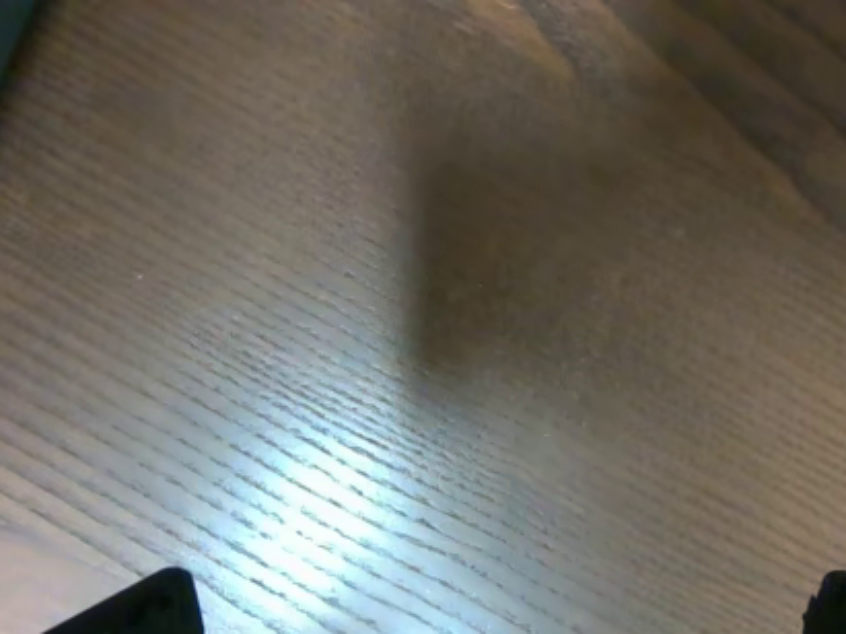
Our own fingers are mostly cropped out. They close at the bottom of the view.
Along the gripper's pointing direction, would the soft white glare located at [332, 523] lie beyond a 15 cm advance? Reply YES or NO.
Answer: NO
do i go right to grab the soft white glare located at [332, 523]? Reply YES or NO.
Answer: NO
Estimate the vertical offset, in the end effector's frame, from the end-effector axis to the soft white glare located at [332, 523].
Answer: 5.2 cm down
